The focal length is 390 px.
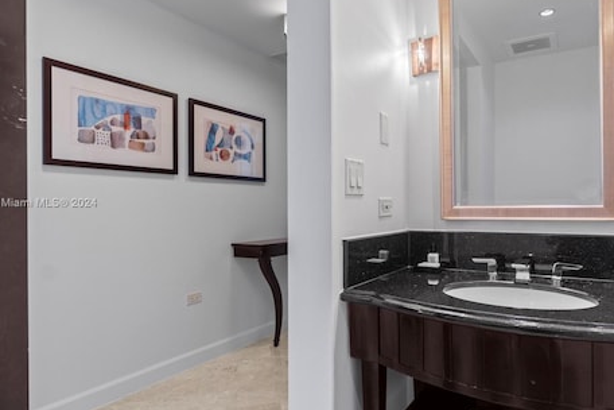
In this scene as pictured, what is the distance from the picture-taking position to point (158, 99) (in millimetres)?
2717

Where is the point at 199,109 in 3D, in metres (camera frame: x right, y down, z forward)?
(-0.76, -0.70, 2.98)

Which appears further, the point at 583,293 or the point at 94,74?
the point at 94,74

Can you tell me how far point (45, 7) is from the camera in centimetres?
223

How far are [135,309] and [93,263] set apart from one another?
405 millimetres

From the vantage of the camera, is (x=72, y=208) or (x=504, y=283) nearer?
(x=504, y=283)

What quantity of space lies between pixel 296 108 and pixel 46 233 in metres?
1.66

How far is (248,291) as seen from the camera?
3.35 m

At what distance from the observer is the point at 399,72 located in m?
1.68

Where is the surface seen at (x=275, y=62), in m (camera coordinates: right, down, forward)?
(-0.27, -1.30, 3.64)

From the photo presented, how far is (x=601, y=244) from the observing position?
4.12 ft

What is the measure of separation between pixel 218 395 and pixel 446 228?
1.75 m

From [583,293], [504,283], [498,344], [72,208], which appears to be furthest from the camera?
[72,208]

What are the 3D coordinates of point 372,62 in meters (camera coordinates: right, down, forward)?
(0.26, -0.55, 1.49)

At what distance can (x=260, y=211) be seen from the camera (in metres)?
3.53

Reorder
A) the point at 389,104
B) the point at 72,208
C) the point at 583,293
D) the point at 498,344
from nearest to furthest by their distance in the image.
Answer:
the point at 498,344 → the point at 583,293 → the point at 389,104 → the point at 72,208

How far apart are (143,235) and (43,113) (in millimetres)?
865

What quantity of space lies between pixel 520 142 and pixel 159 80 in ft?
7.54

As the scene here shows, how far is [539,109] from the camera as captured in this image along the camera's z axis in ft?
4.66

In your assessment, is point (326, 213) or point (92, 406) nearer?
point (326, 213)

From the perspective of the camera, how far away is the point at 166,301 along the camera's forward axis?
2.80m

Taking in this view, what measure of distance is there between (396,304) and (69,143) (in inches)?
80.7

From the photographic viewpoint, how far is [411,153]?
5.66 ft
